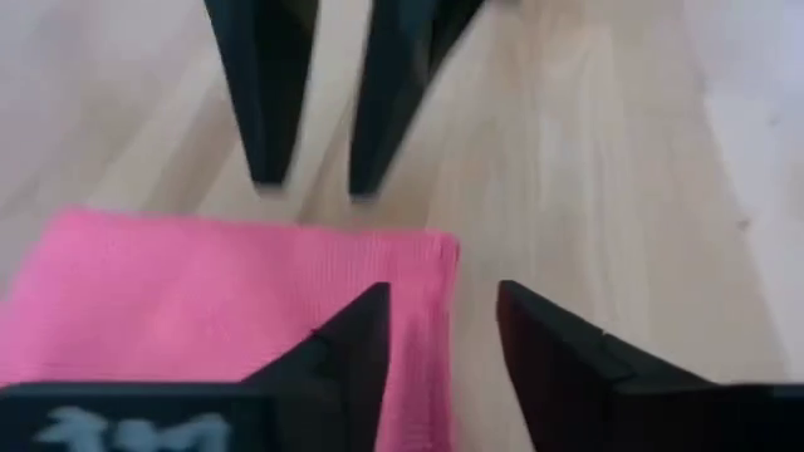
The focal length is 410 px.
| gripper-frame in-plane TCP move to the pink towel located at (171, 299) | 93mm to the left and 18mm down |
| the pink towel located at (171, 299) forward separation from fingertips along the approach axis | 29mm |
